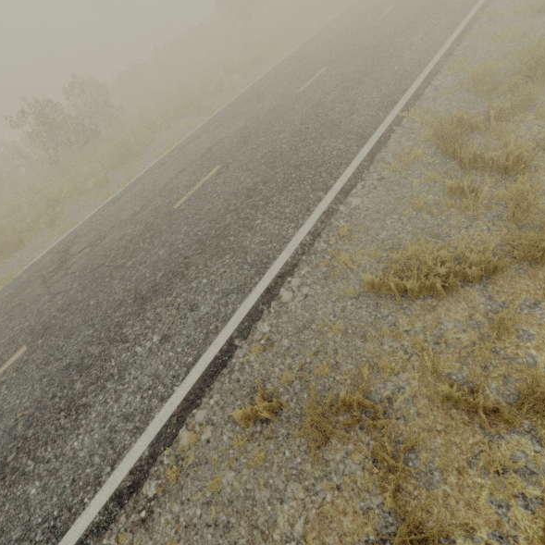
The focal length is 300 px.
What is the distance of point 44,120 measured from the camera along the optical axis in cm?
1372

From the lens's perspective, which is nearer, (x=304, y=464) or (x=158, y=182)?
(x=304, y=464)

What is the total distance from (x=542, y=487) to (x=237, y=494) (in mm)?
2779

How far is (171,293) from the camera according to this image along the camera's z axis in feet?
17.3

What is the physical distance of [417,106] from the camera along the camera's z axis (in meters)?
6.90

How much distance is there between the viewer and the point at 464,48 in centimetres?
805

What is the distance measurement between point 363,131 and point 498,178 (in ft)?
10.1

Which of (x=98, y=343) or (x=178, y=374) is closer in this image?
(x=178, y=374)

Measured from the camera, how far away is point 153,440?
3753 mm

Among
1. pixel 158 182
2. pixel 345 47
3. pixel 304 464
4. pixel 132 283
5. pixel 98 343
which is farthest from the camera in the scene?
pixel 345 47

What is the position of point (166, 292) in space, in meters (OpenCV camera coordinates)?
(-1.92, 0.36, 5.33)

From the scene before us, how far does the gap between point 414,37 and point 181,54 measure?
2156 cm

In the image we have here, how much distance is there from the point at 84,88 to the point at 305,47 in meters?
12.2

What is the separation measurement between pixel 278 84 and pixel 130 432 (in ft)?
37.6

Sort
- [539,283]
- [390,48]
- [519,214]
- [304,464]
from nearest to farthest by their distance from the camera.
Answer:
[304,464], [539,283], [519,214], [390,48]

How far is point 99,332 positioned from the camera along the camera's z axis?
205 inches

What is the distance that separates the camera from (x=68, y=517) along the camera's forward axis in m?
3.47

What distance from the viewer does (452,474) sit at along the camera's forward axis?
2758 mm

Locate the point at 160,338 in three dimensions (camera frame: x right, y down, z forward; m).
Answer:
(-1.78, 1.03, 4.71)

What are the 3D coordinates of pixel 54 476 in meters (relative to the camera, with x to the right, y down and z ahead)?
(-2.79, 2.59, 3.82)

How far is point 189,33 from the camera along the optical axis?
26.8 meters

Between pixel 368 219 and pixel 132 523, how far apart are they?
5.23m

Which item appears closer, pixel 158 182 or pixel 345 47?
pixel 158 182
